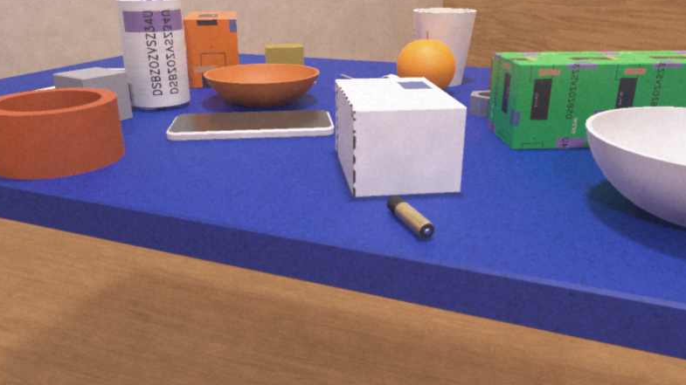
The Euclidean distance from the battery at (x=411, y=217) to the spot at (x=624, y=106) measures 257 mm.
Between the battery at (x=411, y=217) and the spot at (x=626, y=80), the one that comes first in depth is the battery at (x=411, y=217).
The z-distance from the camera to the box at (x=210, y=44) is 707 mm.
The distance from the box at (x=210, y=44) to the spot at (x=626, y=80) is 480 mm.
